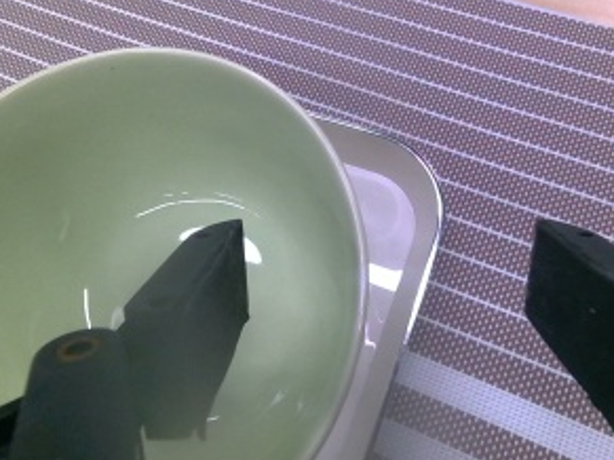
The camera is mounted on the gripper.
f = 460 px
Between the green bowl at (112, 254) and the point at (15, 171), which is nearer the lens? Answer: the point at (15, 171)
